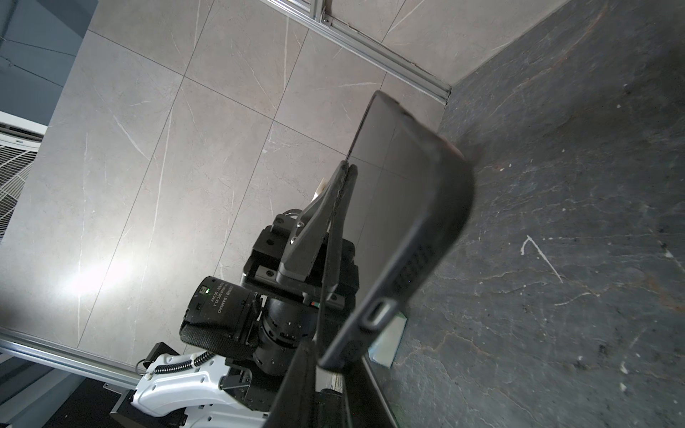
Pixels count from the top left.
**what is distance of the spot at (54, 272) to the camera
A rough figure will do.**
59 cm

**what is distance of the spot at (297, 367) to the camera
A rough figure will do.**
8 cm

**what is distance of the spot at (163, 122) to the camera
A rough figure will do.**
62 cm

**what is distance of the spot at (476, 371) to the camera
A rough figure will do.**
31 cm

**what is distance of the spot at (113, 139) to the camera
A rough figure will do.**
61 cm

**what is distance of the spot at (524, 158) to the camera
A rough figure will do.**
36 cm

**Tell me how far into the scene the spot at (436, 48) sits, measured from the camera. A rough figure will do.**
60 cm

